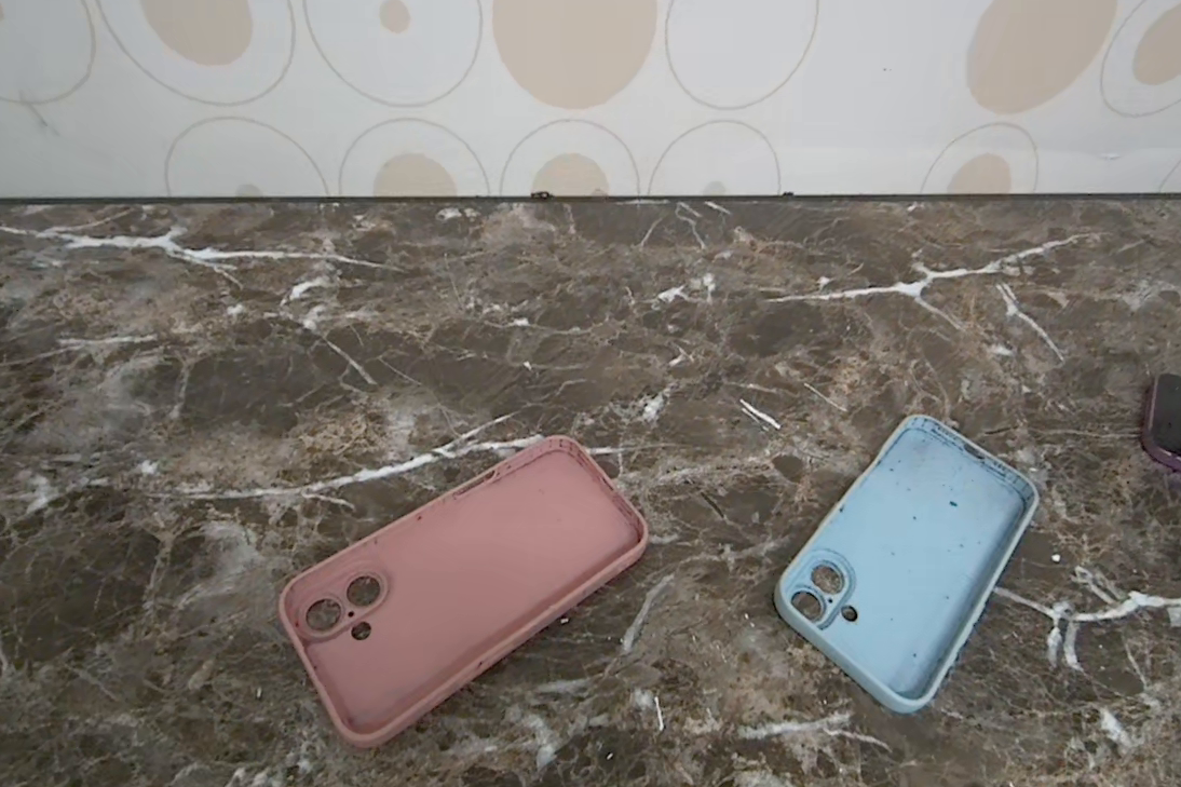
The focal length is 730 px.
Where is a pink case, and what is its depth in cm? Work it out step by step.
Position in the image: (464, 584)
Edges: (310, 678), (614, 488)
Size in the image = √((614 - 310)² + (678 - 488)²) = 358 px
Actual size ≈ 14.9 cm
Depth = focal length × actual size / size in the image = 730 × 14.9 / 358 = 30.4 cm
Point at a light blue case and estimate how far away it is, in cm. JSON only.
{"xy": [907, 562], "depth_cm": 34.1}
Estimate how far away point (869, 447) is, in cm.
38.7
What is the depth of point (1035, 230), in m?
0.531
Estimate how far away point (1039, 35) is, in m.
0.514
